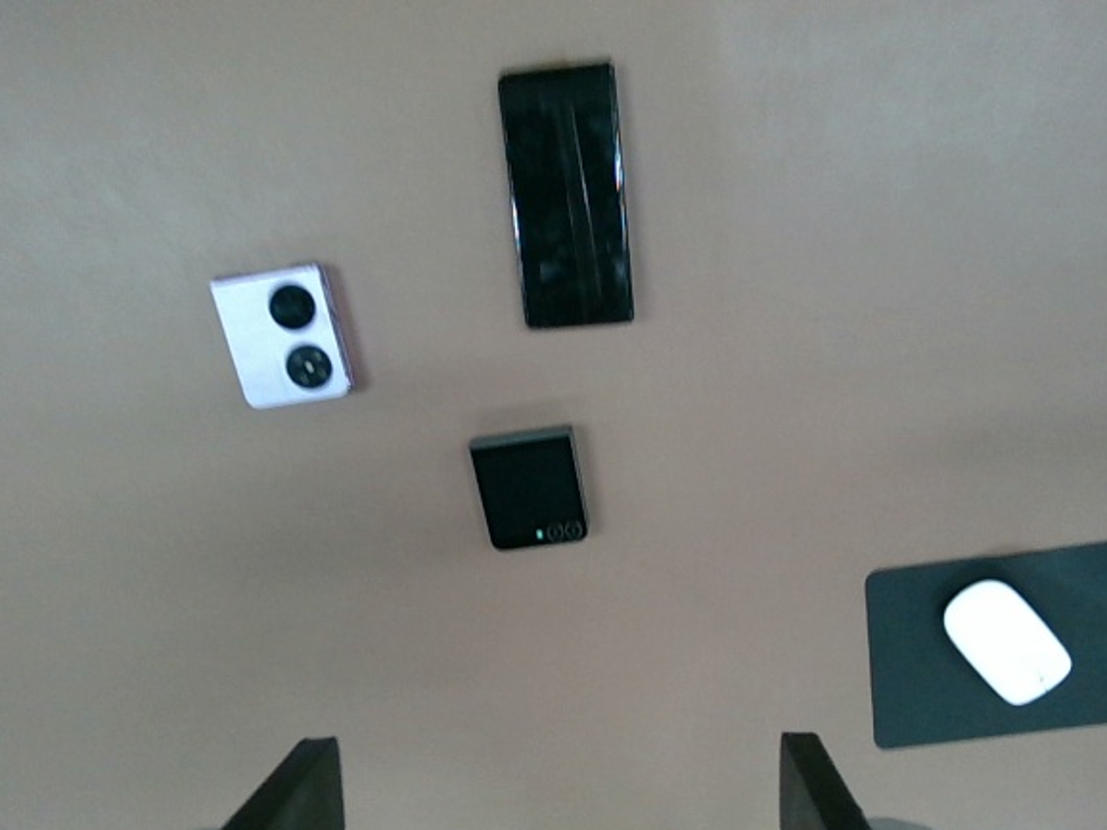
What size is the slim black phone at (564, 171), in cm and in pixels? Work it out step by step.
Physical size ~ 15.2 cm
Endpoints: (555, 69), (579, 325)
Size in the image = sqrt((579 - 555)**2 + (325 - 69)**2) = 257 px
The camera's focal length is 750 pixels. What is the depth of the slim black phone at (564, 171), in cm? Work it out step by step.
Depth = focal length * physical size / size in the image = 750 * 15.2 / 257 = 44.4 cm
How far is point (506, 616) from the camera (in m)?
0.565
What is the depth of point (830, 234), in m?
0.472
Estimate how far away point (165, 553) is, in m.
0.555
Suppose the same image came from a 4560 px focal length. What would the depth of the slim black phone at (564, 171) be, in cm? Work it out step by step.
Depth = focal length * physical size / size in the image = 4560 * 15.2 / 257 = 269.7 cm
